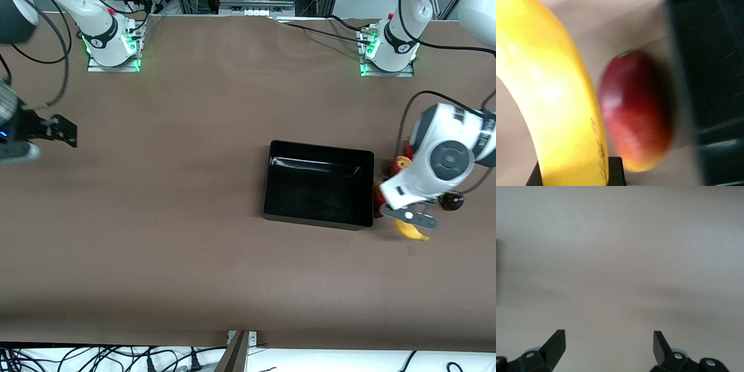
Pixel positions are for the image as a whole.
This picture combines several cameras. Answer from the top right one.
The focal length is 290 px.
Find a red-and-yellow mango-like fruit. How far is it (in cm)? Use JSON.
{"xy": [635, 110], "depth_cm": 24.3}
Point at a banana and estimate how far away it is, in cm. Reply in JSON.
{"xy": [544, 99], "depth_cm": 12.2}
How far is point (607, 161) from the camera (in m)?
0.133
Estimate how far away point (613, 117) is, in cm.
25.5
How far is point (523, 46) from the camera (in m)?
0.118
